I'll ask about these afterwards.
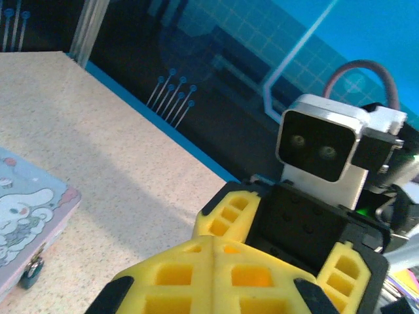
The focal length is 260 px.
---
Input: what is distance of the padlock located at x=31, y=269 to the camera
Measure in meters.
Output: 0.279
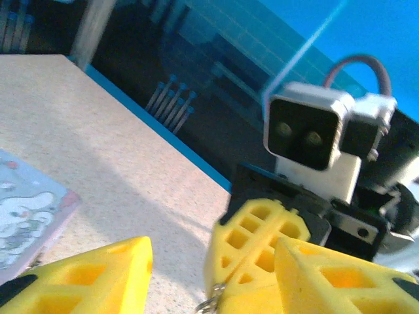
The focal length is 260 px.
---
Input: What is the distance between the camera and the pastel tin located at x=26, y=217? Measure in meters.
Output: 0.282
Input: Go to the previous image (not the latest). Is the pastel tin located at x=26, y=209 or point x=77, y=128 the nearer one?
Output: pastel tin located at x=26, y=209
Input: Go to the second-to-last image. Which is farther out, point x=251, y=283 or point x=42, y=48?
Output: point x=42, y=48
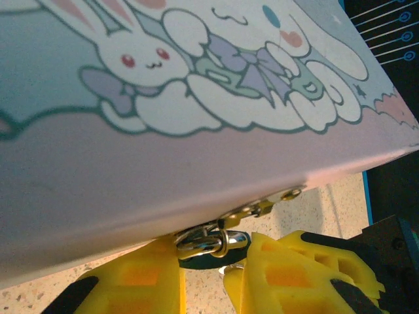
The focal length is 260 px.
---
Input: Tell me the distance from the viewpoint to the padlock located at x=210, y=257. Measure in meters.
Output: 0.079
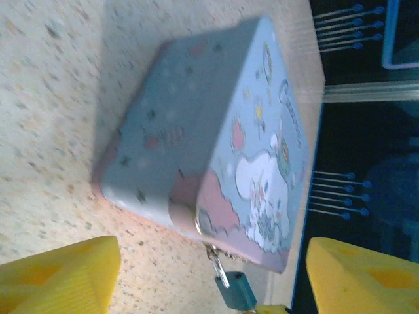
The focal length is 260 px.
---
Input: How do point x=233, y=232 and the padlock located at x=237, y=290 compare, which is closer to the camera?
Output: point x=233, y=232
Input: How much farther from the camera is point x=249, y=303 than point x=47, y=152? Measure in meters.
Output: 0.056
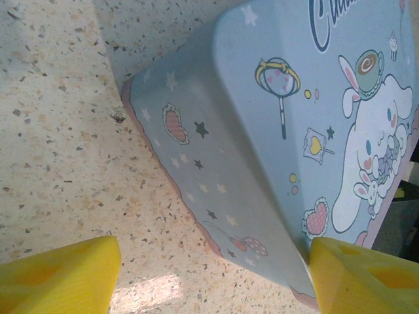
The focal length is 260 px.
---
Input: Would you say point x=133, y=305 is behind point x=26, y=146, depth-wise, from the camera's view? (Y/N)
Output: Y
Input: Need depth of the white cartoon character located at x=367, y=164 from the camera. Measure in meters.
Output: 0.126
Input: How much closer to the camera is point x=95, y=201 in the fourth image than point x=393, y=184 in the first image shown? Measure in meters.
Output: 0.077
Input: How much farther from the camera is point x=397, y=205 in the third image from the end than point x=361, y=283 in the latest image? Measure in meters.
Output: 0.470
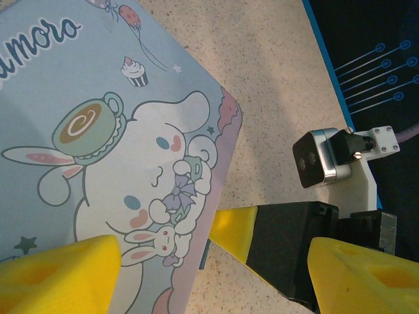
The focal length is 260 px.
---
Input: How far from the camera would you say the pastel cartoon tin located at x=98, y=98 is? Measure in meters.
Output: 0.113
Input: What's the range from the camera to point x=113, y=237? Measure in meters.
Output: 0.090
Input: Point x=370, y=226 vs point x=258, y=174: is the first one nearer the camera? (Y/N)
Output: Y
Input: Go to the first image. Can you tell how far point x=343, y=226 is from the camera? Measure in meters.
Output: 0.156
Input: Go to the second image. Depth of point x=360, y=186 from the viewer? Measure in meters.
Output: 0.206
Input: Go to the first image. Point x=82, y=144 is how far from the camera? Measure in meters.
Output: 0.505
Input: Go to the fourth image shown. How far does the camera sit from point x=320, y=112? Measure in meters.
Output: 0.728
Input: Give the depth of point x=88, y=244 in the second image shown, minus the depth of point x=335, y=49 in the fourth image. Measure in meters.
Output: -0.274
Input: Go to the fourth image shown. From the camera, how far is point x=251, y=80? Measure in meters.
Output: 0.133
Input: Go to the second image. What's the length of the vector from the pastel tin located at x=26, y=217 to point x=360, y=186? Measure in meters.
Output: 0.339
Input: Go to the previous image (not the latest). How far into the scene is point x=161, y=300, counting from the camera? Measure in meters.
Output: 0.139
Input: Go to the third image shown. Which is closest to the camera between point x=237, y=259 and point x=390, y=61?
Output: point x=237, y=259
